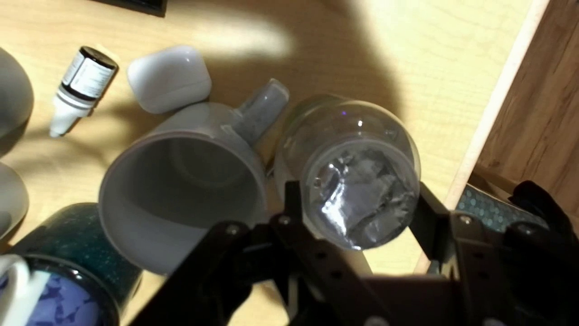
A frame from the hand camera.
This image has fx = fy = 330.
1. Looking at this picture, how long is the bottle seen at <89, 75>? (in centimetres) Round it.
close to 8 cm
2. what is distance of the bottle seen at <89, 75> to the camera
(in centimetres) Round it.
That's 23 cm.
